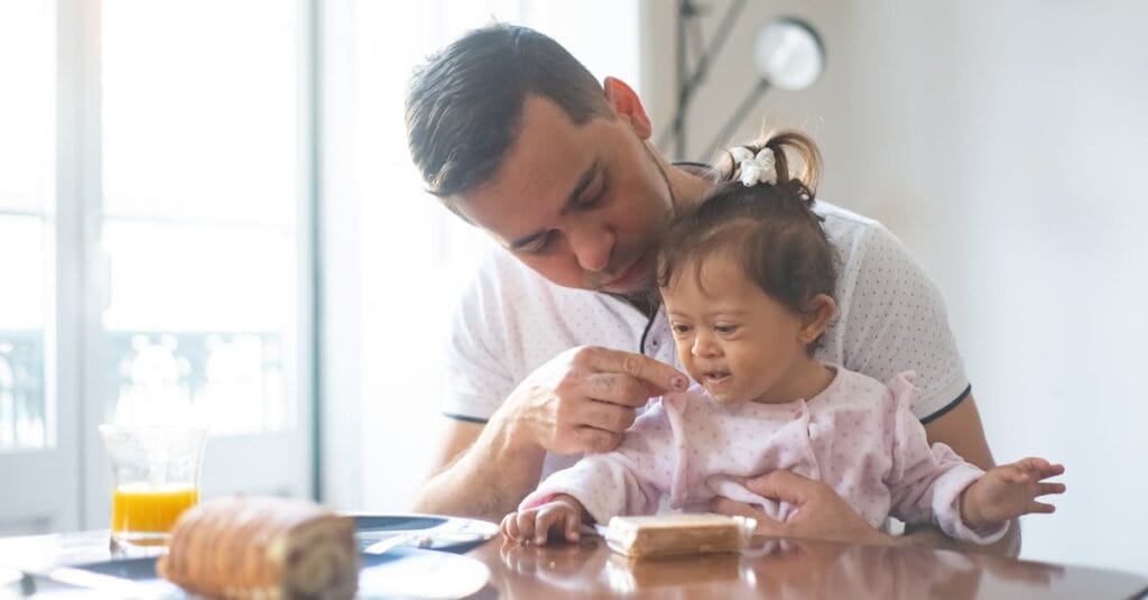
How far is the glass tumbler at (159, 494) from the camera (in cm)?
103.5
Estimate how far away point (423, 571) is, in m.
0.89
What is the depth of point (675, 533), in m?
1.02
